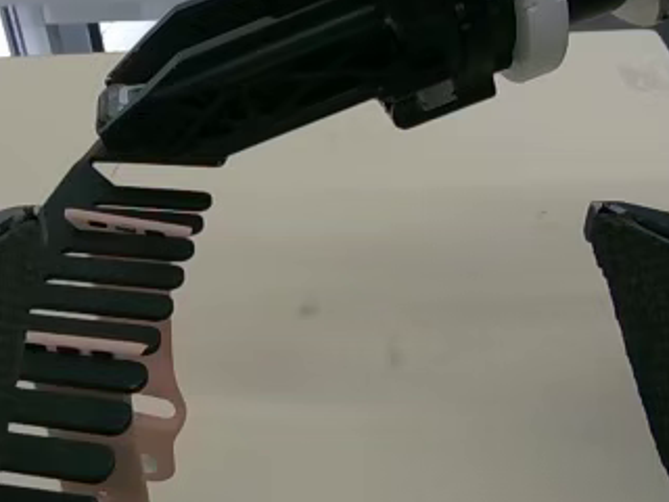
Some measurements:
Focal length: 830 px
<question>Could you estimate how far point (655,367) is from the camera in cm? Roughly is fine.</question>
<answer>roughly 9 cm</answer>
<question>Could you estimate how far point (159,241) is from the camera in cm? Roughly is fine.</question>
<answer>roughly 18 cm</answer>
<question>Could you estimate how far point (235,67) is from the camera in cm? Roughly is fine.</question>
<answer>roughly 18 cm</answer>
<question>Could you estimate how far point (109,239) is from the camera in cm? Roughly is fine.</question>
<answer>roughly 18 cm</answer>
